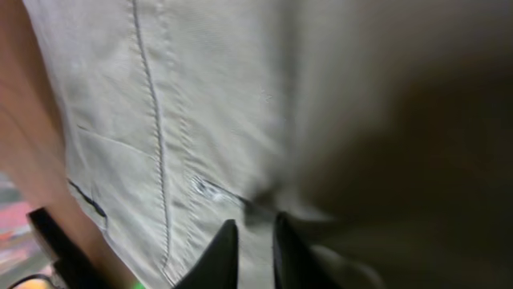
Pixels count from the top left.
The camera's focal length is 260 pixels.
left-right and up-down from the gripper's centerline to the grey garment @ [317, 108]:
Right by 0.7 inches and up by 2.0 inches
distance from camera to the grey garment @ [317, 108]:
2.8 inches
